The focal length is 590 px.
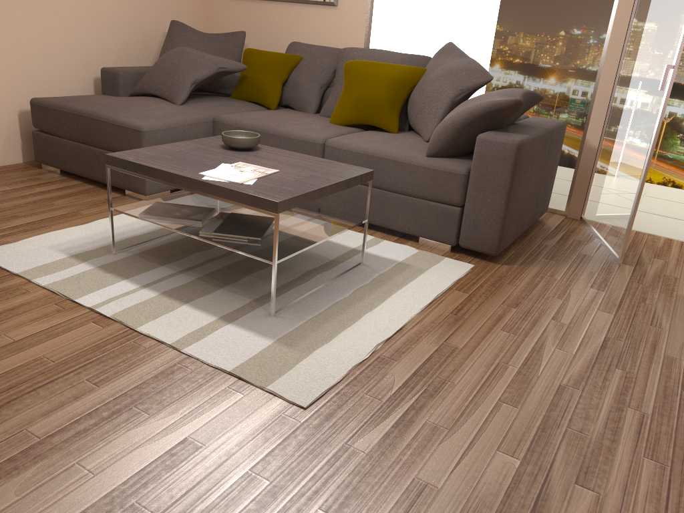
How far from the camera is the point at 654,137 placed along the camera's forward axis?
3.48 m

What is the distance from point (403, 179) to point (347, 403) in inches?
74.3

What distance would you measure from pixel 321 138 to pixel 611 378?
236cm

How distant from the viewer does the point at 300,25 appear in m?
5.47

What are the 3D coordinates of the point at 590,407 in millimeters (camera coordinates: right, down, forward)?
(956, 583, 2283)

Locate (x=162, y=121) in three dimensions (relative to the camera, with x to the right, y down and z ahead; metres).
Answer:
(-1.23, -0.93, 4.08)

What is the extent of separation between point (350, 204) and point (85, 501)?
267 cm

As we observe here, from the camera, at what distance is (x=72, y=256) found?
315 centimetres

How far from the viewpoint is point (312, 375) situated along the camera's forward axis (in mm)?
2306

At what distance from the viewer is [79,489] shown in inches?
66.5

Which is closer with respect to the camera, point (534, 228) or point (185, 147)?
point (185, 147)

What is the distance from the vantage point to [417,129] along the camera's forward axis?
4188 millimetres

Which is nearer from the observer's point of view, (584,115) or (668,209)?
(584,115)

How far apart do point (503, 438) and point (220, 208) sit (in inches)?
77.1

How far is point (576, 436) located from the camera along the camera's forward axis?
2.11 meters

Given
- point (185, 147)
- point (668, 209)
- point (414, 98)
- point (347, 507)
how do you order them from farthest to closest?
point (668, 209), point (414, 98), point (185, 147), point (347, 507)

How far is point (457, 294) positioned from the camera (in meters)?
3.14

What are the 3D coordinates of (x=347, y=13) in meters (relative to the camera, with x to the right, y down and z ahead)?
(0.04, -2.14, 5.20)

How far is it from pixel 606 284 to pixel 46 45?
449 cm

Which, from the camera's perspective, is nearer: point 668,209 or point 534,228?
point 534,228

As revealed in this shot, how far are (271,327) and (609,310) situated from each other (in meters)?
1.80

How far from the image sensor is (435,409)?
7.18 feet

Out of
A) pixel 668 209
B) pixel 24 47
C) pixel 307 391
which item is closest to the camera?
pixel 307 391
